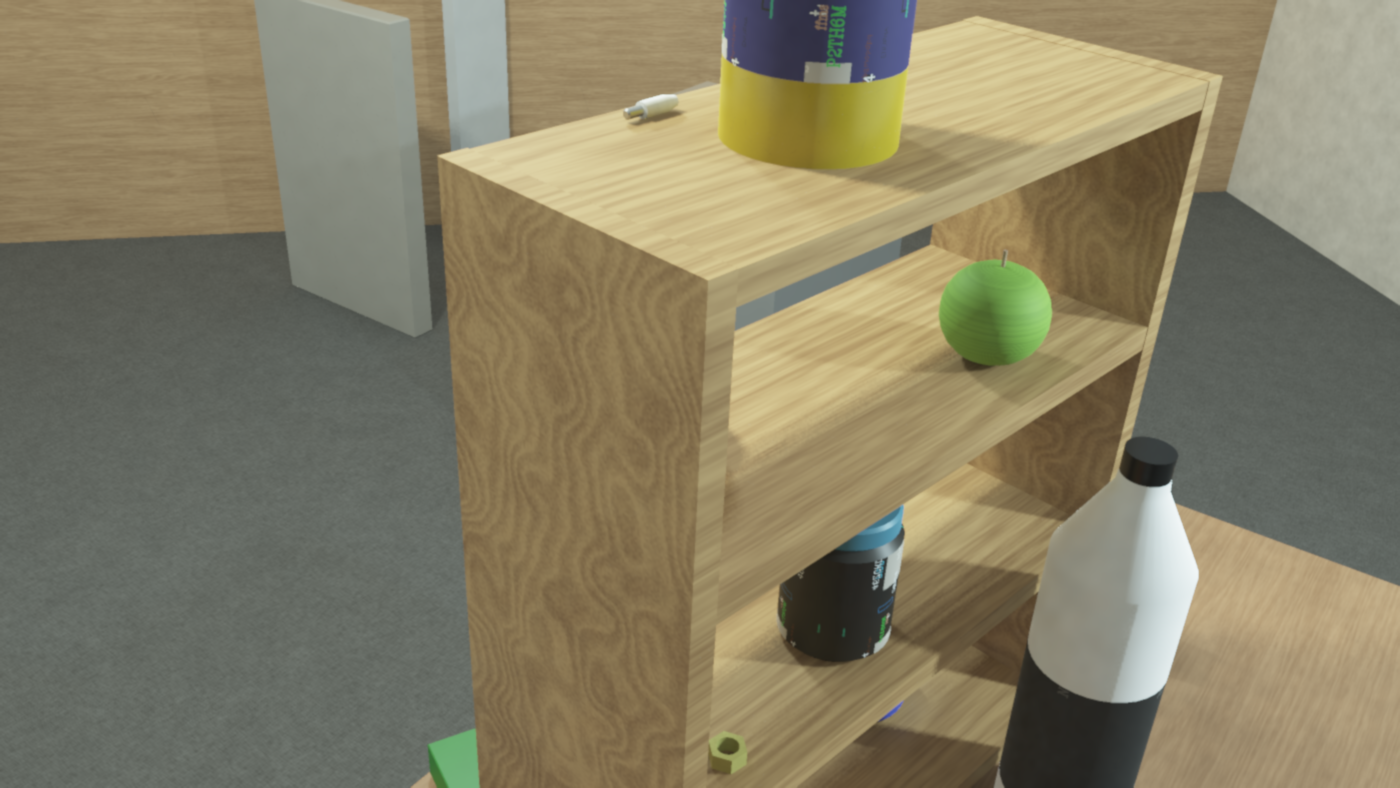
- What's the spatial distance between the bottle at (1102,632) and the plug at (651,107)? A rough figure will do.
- About 0.41 metres, straight-line.
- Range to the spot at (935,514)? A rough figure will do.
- That's 0.90 metres.
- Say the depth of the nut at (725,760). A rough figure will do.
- Roughly 0.68 metres from the viewpoint.
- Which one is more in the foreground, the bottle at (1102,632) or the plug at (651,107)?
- Going with the plug.
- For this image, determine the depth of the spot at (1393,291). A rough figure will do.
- The depth is 3.60 metres.
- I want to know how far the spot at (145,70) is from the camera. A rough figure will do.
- Maybe 3.40 metres.
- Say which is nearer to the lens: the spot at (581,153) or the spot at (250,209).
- Pretty sure it's the spot at (581,153).
